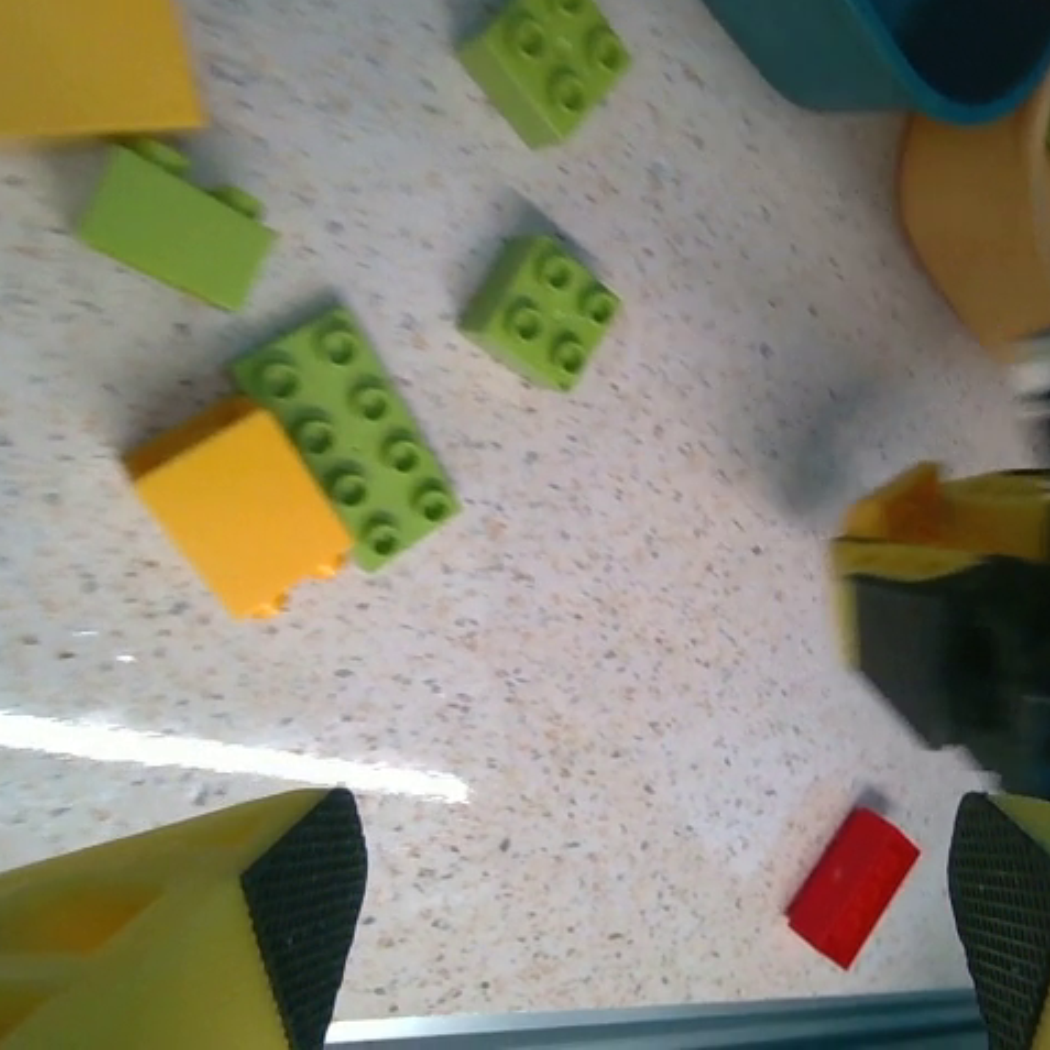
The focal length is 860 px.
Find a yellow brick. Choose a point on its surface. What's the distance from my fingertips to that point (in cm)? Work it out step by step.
Where the fingertips would meet: pixel (656, 835), depth ≈ 9.3 cm
Yellow brick: pixel (232, 489), depth ≈ 18.4 cm
Forward = object depth − fingertip depth = 18.4 − 9.3 = 9.1 cm
Right of the fingertips ≈ -9.0 cm
Down from the fingertips ≈ -4.1 cm
Straight-line distance = √(forward² + right² + down²) = √(9.1² + (-9.0)² + (-4.1)²) = 13.4 cm
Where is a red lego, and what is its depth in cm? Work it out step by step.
Position in the image: (868, 861)
Opposite edges: (812, 946), (890, 825)
Span in the image = √((890 − 812)² + (946 − 825)²) = 144 px
Physical span ≈ 6.2 cm
Distance from the camera = focal length × physical span / span in the image = 860 × 6.2 / 144 = 37.0 cm
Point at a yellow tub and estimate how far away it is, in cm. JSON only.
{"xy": [1029, 245], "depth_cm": 27.8}
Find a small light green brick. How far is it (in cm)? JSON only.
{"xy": [549, 58], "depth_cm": 21.4}
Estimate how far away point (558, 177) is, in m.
0.244
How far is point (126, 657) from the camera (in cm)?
20.9
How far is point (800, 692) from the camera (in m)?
0.357
